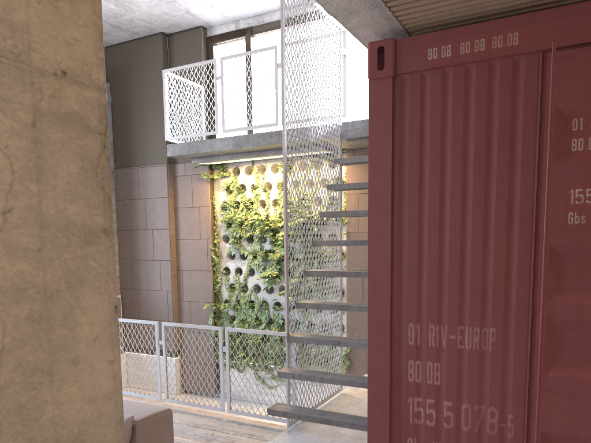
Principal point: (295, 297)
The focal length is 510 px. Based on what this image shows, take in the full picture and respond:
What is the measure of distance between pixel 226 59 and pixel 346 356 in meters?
4.18

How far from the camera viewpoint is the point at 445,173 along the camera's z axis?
321cm

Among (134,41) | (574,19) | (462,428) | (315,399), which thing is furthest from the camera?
(134,41)

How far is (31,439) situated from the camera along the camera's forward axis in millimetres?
1047

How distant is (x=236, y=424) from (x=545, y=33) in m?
4.27

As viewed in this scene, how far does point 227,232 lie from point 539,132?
555 centimetres

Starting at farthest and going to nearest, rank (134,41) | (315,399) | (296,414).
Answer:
(134,41) → (315,399) → (296,414)

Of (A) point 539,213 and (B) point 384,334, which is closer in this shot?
(A) point 539,213

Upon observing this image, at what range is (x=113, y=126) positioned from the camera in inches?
333

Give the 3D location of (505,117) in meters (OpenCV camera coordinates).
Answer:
(1.25, -1.07, 3.00)

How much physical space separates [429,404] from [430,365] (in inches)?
10.7

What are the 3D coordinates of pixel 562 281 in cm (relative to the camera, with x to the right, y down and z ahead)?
(155, -10, 295)

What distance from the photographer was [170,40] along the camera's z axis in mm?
7866

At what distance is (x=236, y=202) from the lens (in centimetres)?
779

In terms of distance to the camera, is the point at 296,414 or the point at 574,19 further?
the point at 296,414

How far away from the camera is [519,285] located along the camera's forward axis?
10.1 ft

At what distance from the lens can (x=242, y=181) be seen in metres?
7.67

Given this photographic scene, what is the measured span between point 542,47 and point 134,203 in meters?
6.89

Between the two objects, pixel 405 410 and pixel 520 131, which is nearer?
pixel 520 131

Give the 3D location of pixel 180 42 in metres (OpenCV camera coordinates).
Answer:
(-1.76, -3.92, 7.78)

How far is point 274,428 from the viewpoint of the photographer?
519cm

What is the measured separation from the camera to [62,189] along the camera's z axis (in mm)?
1086

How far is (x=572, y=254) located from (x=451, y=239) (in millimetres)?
685
